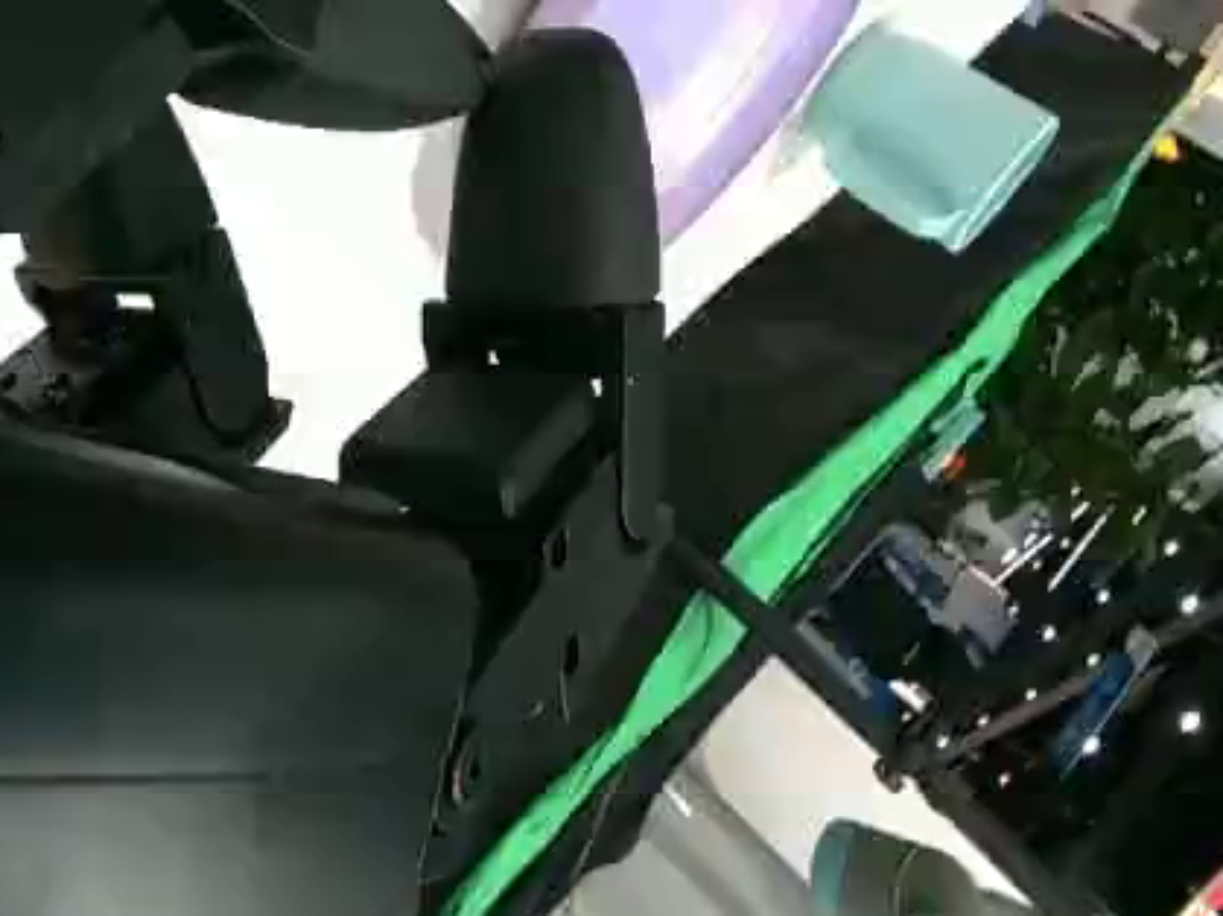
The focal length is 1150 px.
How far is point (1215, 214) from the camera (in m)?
4.03
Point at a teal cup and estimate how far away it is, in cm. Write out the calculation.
Pixel: (923, 135)
Edge pixels: (877, 211), (965, 63)
Span in pixels = √((965 − 877)² + (211 − 63)²) = 172 px
Real span ≈ 8.3 cm
Depth = focal length × real span / span in pixels = 1150 × 8.3 / 172 = 55.5 cm
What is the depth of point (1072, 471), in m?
4.34
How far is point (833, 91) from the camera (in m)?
0.54
